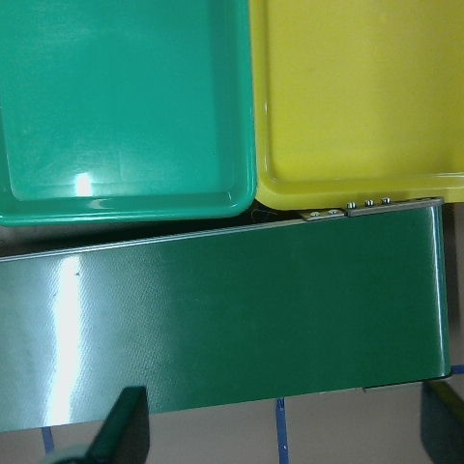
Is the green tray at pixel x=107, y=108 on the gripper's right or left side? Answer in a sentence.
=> Horizontally, the green tray at pixel x=107, y=108 is offset from the gripper to the left.
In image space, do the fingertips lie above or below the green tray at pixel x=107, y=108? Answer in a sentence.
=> In the frame, the fingertips are below the green tray at pixel x=107, y=108.
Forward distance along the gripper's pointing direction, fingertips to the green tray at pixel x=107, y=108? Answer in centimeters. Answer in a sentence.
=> Along the tool axis, the green tray at pixel x=107, y=108 sits beyond the tool tip by 26.6 cm.
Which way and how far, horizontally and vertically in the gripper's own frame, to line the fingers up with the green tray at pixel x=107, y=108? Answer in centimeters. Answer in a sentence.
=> Aligning the claw with the green tray at pixel x=107, y=108 in gripper coordinates takes 14.1 cm left and 14.2 cm up.
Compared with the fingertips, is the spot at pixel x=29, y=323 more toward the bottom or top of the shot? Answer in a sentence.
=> The spot at pixel x=29, y=323 is nearer the top of the shot than the fingertips.
